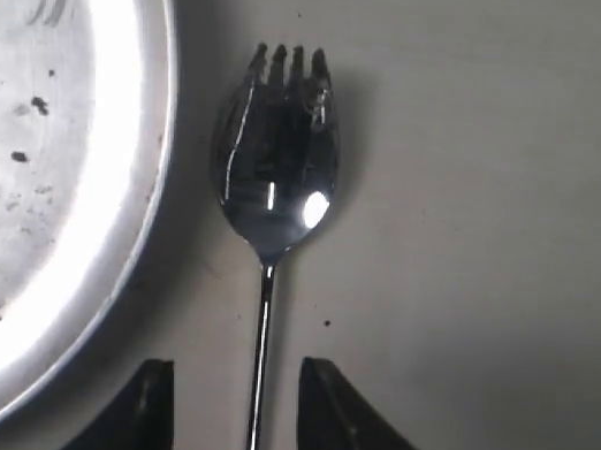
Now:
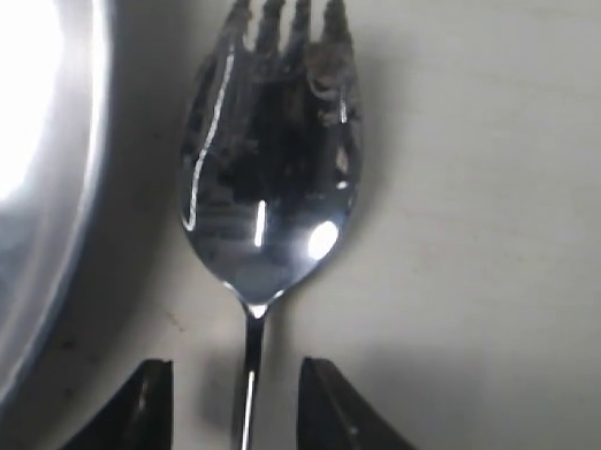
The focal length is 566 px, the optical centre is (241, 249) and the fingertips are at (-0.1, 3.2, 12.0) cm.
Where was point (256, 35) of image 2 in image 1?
[268, 74]
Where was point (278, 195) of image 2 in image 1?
[283, 179]
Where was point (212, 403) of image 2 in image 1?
[238, 330]
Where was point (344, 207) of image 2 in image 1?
[329, 188]
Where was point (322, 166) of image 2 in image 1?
[312, 159]
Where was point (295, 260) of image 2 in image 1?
[296, 224]
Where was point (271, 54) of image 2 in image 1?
[278, 86]
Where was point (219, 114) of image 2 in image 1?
[244, 125]
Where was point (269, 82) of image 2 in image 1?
[277, 104]
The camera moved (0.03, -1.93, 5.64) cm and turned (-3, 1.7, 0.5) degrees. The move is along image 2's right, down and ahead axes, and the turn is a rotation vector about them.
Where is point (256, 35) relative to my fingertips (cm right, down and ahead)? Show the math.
Match in image 1: (268, 74)
Lens distortion: small
Corrected for the turn = (268, 74) rotated by (3, -1.7, -0.5) degrees = (250, 41)
Shift in x = 250 − 256 = -6 px, too small to triangulate
Depth ≈ 10.5 cm
Right of the camera = (x − centre x) × depth / focal length = (256 − 241) × 10.5 / 566 = 0.3 cm
Down from the camera = (y − centre y) × depth / focal length = (35 − 249) × 10.5 / 566 = -4.0 cm
Offset = (right, down, depth) − fingertips = (0.3, -4.0, 10.5) − (-0.1, 3.2, 12.0) = (0.4, -7.2, -1.5) cm
Between the fingers? no
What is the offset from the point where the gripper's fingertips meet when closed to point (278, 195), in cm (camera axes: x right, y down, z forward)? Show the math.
Match in image 1: (283, 179)
Lens distortion: small
Corrected for the turn = (283, 179) rotated by (3, -1.7, -0.5) degrees = (266, 149)
Shift in y = 149 − 195 = -46 px
Pixels from centre = 149 − 249 = -100 px
Depth = (focal length × move down − pixels from centre × move ahead) / shift = (566 × (-1.93) − (-100) × 5.64) / (-46) = (-1092.38 − (-564)) / (-46) = -528.38 / (-46) = 11.5 cm
Right of the camera = (x − centre x) × depth / focal length = (278 − 241) × 11.5 / 566 = 0.8 cm
Down from the camera = (y − centre y) × depth / focal length = (195 − 249) × 11.5 / 566 = -1.1 cm
Offset = (right, down, depth) − fingertips = (0.8, -1.1, 11.5) − (-0.1, 3.2, 12.0) = (0.9, -4.3, -0.5) cm
Between the fingers? no
